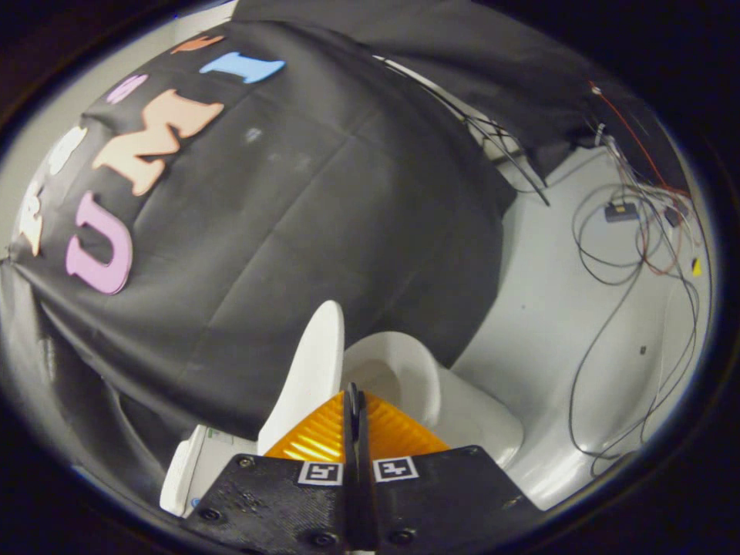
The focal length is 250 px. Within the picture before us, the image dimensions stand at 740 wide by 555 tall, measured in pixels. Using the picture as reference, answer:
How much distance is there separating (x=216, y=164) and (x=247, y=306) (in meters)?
0.388

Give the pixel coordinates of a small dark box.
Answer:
[620, 211]

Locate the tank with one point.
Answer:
(190, 470)

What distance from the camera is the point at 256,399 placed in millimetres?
537

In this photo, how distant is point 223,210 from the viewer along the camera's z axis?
18.03 inches

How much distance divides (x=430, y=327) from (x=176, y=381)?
28.61 inches

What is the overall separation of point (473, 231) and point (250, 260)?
523 mm

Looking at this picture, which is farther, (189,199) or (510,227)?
(510,227)

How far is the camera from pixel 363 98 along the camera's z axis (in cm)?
44.3

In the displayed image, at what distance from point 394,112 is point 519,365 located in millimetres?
689

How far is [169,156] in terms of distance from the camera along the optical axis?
38.4cm

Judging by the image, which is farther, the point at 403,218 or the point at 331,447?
the point at 403,218

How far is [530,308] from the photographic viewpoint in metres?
0.438

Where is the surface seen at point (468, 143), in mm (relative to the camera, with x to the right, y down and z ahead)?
(277, -422, 548)

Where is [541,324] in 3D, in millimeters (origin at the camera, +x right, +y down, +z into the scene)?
(337, 102, 390)

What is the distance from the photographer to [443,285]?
1.829 ft

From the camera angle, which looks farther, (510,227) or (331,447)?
(510,227)

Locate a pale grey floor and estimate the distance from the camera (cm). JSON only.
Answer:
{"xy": [548, 308], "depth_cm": 39.7}

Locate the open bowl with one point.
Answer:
[394, 378]

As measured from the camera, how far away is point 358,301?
0.542 meters

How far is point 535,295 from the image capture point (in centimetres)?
44.6
